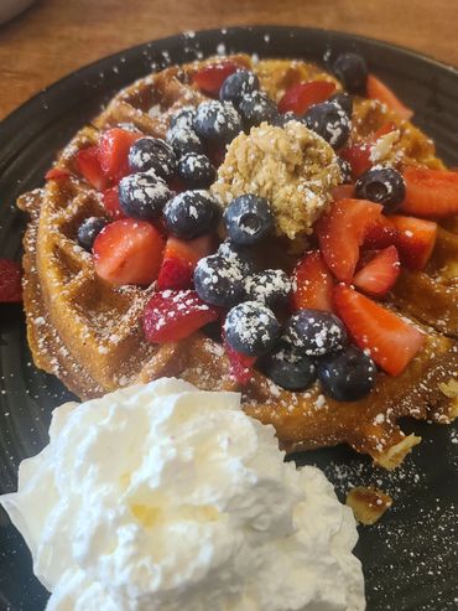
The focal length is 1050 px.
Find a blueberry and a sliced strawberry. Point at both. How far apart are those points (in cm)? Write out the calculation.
Blueberry: pixel (316, 332), depth ≈ 26.6 cm
Sliced strawberry: pixel (378, 330), depth ≈ 27.7 cm
Gap across the image ≈ 1.7 cm
Depth gap = 27.7 − 26.6 = 1.1 cm
Distance = √(gap across the image² + depth gap²) = √(1.7² + 1.1²) = 2.0 cm
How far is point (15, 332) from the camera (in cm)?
31.6
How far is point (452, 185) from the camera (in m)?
0.305
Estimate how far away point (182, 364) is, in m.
0.283
